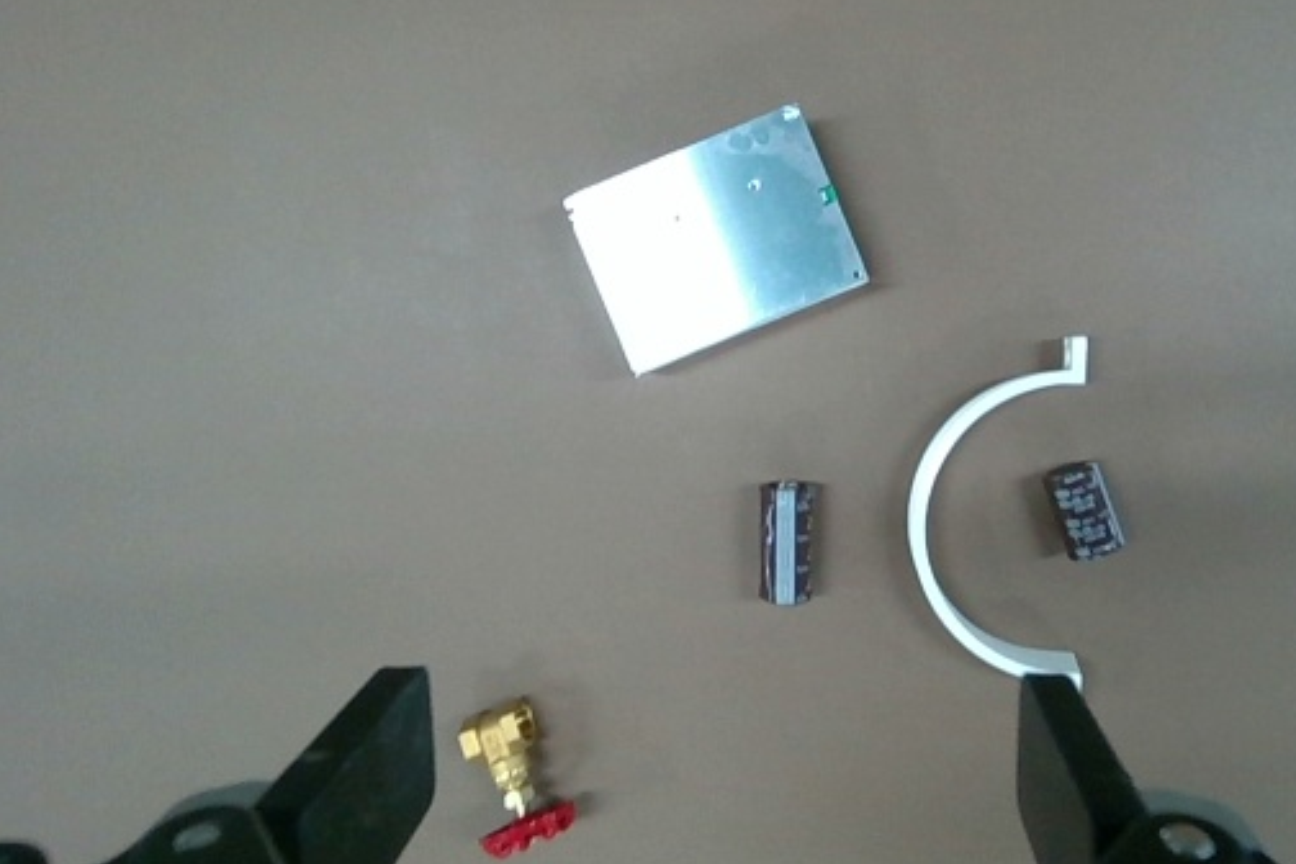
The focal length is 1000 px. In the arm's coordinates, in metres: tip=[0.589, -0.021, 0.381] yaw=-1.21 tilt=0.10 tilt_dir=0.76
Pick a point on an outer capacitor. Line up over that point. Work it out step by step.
Outer capacitor: at (788, 500)
Spot straight below the gripper: (798, 465)
Offset right in the image ≈ -0.004 m
Offset up in the image ≈ -0.014 m
Image right, in the arm's axes = (cos(yaw), sin(yaw)) = (cos(-1.21), sin(-1.21)) = (0.353, -0.936)
Image up, in the arm's axes = (-sin(yaw), cos(yaw)) = (0.936, 0.353)
Move = offset right × image right + offset up × image up = -0.004 × (0.353, -0.936) + (-0.014) × (0.936, 0.353) = (-0.015, -0.001) m
New position = tip + move = (0.589, -0.021) + (-0.015, -0.001) = (0.574, -0.022) m
Length of the move = √((-0.015)² + (-0.001)²) = 0.015 m
Lined up before moving (within 0.02 m)? 0.015 < 0.02, so yes
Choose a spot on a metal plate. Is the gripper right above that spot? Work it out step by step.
Metal plate: at (718, 237)
Spot straight below the gripper: (798, 465)
Offset right in the image ≈ -0.036 m
Offset up in the image ≈ 0.122 m
Image right, in the arm's axes = (cos(yaw), sin(yaw)) = (cos(-1.21), sin(-1.21)) = (0.353, -0.936)
Image up, in the arm's axes = (-sin(yaw), cos(yaw)) = (0.936, 0.353)
Move = offset right × image right + offset up × image up = -0.036 × (0.353, -0.936) + 0.122 × (0.936, 0.353) = (0.101, 0.077) m
New position = tip + move = (0.589, -0.021) + (0.101, 0.077) = (0.690, 0.056) m
Length of the move = √(0.101² + 0.077²) = 0.127 m
Lined up (within 0.02 m)? 0.127 ≥ 0.02, so no
